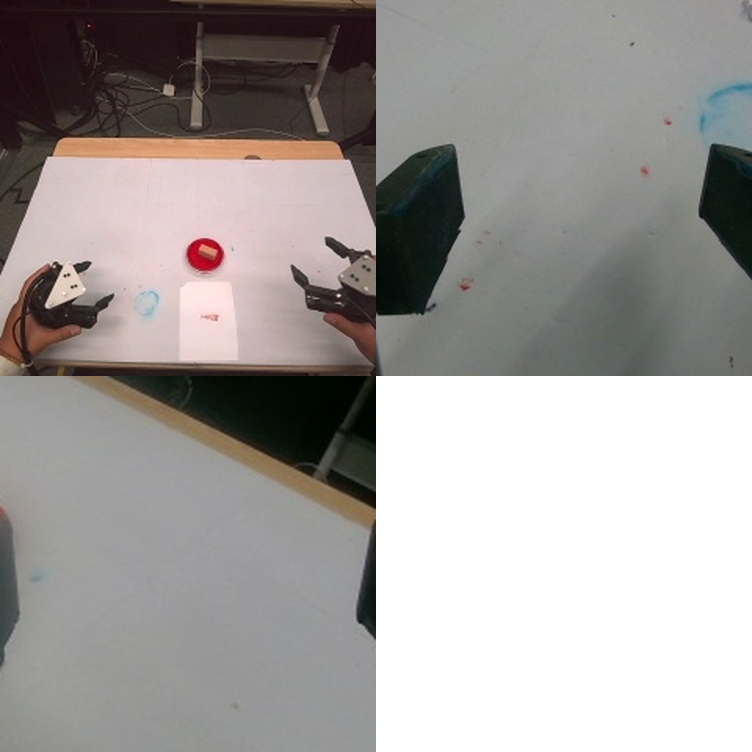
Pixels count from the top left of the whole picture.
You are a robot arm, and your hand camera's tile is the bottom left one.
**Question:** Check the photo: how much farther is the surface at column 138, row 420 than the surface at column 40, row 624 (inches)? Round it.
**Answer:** 9

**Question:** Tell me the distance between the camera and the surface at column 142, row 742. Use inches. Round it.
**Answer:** 8

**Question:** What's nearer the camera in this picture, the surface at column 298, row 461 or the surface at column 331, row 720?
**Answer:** surface at column 331, row 720

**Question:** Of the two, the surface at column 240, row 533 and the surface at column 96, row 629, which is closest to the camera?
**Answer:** surface at column 96, row 629

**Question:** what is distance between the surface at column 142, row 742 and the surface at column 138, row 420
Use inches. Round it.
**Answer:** 14

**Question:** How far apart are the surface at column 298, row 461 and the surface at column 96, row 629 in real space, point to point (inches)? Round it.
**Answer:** 67

